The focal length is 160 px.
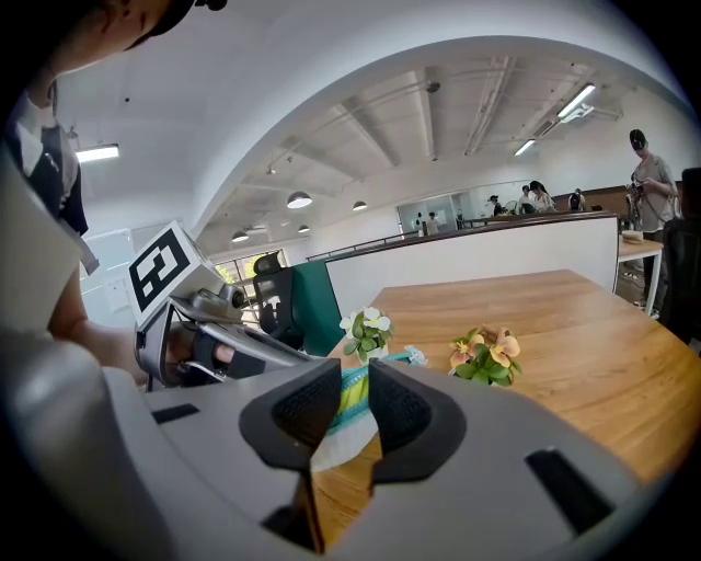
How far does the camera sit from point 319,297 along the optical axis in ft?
3.854

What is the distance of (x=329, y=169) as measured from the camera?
396.8cm

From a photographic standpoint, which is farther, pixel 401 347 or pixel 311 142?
pixel 311 142

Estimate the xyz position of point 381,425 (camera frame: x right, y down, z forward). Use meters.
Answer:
(0.016, 0.092, 0.082)

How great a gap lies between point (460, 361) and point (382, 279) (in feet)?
2.375

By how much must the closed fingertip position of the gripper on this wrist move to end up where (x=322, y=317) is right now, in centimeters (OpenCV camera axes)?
(-24.1, 23.9, 110.4)

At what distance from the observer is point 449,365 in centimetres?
30.5

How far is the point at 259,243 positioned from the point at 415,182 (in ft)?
18.903

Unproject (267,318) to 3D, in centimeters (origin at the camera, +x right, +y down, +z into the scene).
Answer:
(-76.1, 34.7, 131.8)

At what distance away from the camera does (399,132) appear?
3.064 m

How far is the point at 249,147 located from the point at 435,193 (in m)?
5.265

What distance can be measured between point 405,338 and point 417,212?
571.5 centimetres

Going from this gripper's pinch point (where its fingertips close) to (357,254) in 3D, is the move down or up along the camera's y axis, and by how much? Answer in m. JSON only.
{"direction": "up", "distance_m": 0.187}

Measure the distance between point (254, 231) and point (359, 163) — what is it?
408.6 cm

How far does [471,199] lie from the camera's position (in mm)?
4439

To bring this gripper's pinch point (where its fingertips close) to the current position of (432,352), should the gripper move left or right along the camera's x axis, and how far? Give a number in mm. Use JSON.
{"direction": "right", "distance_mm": 192}

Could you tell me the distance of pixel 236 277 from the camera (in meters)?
5.095

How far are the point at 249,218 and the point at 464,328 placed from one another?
6.055 meters

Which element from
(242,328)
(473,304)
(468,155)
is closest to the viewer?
(242,328)

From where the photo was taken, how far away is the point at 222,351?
89 mm

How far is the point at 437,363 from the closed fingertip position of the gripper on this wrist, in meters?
0.317

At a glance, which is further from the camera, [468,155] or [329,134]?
[468,155]

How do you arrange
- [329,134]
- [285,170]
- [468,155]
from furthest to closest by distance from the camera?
[468,155], [285,170], [329,134]

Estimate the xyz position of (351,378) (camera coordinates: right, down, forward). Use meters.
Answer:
(-0.004, 0.080, 0.120)

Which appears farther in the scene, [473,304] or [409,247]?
[409,247]

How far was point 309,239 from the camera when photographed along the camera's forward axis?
6.656 meters

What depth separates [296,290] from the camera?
4.156 feet
